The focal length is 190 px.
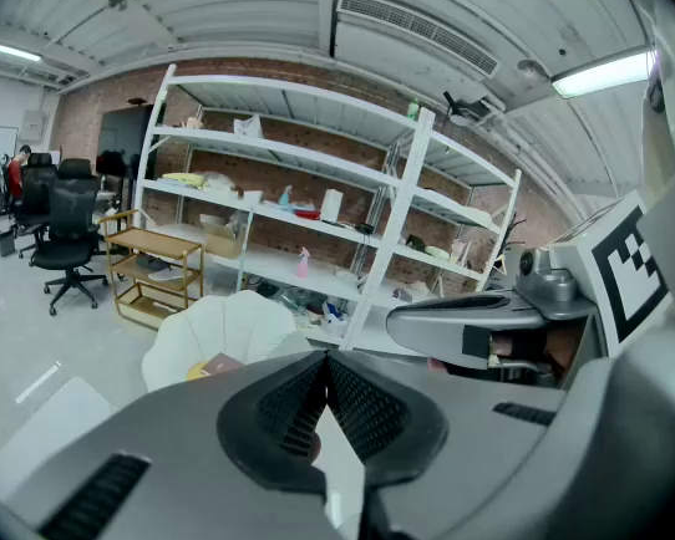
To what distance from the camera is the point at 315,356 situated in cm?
10.4

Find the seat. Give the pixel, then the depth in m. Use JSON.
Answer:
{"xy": [228, 326], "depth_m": 0.959}

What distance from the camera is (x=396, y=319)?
133 mm

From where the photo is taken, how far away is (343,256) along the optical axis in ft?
6.481

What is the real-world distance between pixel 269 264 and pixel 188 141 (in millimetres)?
1402

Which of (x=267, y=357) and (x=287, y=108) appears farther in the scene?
(x=287, y=108)

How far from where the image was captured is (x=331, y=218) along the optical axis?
143.9cm

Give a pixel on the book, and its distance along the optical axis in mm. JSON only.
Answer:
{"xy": [217, 366], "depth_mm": 809}

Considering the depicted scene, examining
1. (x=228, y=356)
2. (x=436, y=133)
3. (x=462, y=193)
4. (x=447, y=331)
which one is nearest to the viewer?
(x=447, y=331)

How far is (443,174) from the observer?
169.1cm

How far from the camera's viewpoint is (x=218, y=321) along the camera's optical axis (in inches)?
37.37

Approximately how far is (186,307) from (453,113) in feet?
8.249

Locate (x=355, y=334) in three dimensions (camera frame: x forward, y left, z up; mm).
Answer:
(1504, -149, -524)

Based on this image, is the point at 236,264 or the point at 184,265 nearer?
the point at 184,265

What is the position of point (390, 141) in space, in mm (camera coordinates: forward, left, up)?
(1446, -492, 1151)

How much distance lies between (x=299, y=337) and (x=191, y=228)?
1690mm

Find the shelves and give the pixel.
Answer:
[302,159]

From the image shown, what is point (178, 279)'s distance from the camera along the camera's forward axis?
1051 mm

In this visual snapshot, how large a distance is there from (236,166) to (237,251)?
1024 mm

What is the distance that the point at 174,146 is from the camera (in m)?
1.422
